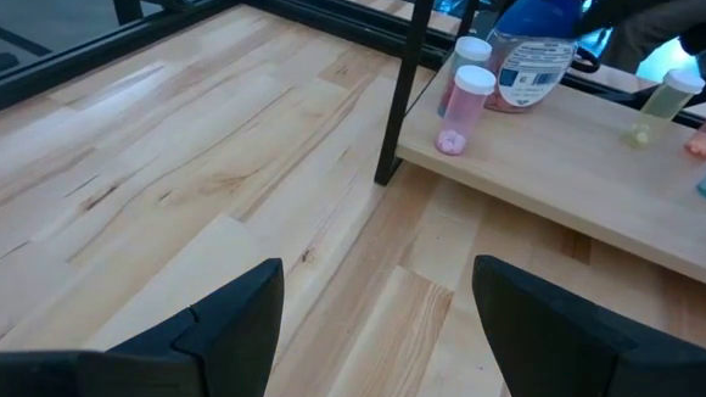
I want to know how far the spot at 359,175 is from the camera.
34.0 centimeters.
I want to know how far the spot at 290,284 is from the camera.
25.7 centimeters.
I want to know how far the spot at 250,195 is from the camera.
30.6 centimeters.
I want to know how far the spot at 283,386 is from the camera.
21.2 centimeters.
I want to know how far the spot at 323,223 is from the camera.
29.7 centimeters.
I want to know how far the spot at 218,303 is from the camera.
7.4 centimeters.
